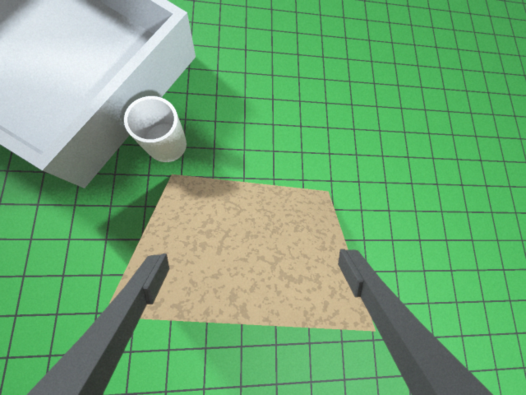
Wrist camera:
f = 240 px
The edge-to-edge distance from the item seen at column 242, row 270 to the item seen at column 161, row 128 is 11 mm.
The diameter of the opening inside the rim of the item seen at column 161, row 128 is 30 mm.
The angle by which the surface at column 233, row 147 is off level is 0 deg.
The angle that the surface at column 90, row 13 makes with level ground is 0 deg.
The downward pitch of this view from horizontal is 76 deg.
